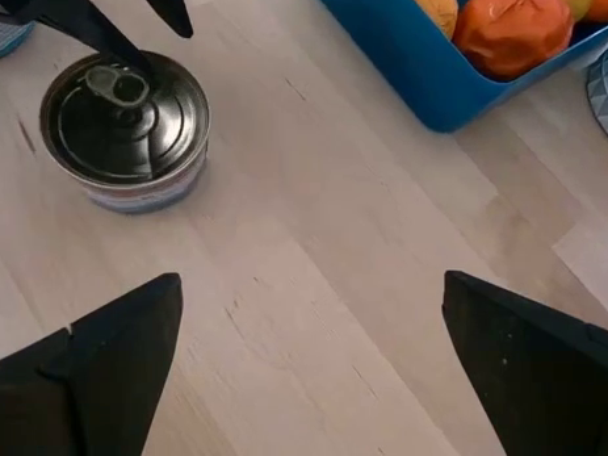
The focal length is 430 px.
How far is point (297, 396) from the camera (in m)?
0.23
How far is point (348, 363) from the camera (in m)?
0.23
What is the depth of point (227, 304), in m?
0.24
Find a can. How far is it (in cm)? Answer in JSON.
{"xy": [125, 132], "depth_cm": 21.8}
